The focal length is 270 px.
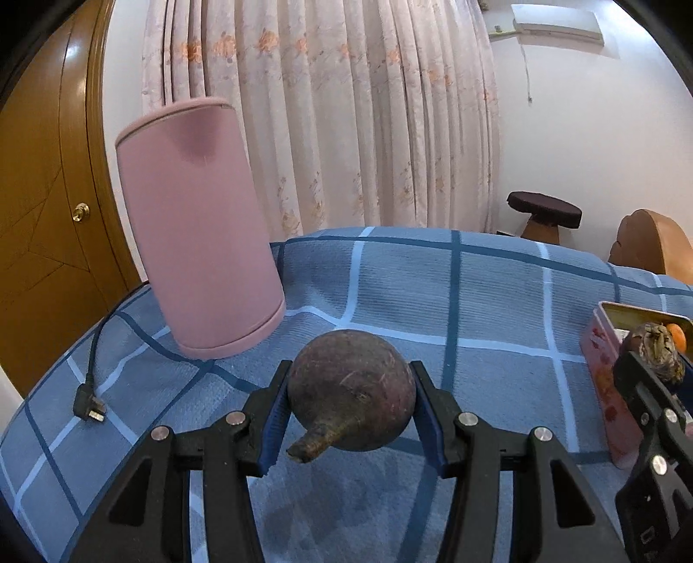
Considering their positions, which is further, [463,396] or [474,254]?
[474,254]

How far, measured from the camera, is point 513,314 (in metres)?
0.22

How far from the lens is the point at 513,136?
1702mm

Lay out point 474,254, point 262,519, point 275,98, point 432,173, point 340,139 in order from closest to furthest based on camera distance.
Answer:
1. point 262,519
2. point 474,254
3. point 275,98
4. point 340,139
5. point 432,173

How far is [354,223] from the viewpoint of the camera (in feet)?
3.79

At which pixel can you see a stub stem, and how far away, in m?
(319, 439), 0.071 m

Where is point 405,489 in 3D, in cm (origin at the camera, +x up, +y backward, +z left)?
(-11.0, -12.2, -3.2)

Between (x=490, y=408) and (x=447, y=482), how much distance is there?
65mm

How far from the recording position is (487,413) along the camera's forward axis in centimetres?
15.6

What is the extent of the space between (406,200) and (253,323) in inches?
46.06

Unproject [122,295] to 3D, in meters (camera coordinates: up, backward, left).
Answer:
(0.010, -0.695, 0.810)

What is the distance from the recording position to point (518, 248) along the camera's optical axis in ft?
0.79

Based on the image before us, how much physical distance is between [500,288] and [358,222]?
98.7 centimetres

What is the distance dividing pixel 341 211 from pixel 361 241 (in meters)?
0.88

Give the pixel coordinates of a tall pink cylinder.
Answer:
(199, 259)

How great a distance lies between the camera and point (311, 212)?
3.303 ft

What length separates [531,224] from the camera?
160.2cm

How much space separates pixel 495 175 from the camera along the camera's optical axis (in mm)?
1883

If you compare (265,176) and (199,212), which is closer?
(199,212)
